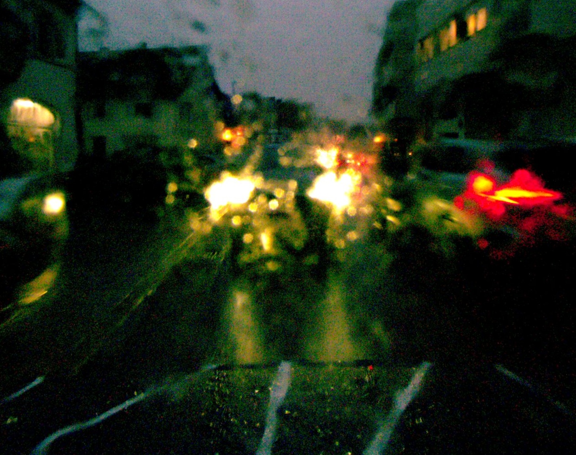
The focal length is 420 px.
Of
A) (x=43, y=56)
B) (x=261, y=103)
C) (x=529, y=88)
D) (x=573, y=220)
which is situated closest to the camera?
(x=573, y=220)

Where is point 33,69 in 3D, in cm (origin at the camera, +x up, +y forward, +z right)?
(529, 1324, -859)

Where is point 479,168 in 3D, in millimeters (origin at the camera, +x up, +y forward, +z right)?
(626, 4297, 1999)

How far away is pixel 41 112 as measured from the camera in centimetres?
1446

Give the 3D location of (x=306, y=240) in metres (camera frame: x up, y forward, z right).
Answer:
(-0.17, 6.35, 0.27)

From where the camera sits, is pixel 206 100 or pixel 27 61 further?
pixel 206 100

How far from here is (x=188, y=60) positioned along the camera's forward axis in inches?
1250

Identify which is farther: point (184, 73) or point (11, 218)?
point (184, 73)

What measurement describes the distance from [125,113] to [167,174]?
2310 cm

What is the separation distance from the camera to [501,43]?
12.4 metres

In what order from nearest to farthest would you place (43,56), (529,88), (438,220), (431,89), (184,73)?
(438,220), (529,88), (43,56), (431,89), (184,73)

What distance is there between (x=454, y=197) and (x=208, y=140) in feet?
111

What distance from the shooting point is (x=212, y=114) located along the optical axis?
37045mm

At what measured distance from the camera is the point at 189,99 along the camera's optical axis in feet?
105

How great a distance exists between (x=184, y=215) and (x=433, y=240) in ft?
23.2

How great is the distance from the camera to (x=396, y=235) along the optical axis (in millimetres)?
6351

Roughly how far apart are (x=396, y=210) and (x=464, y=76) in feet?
35.6

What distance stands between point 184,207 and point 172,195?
0.44 metres

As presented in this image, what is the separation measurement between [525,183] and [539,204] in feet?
0.82

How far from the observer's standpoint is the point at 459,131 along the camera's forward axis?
1721 cm

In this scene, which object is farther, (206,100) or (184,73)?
(206,100)

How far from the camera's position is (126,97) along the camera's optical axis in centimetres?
3038

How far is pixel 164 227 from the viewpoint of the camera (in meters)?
9.03
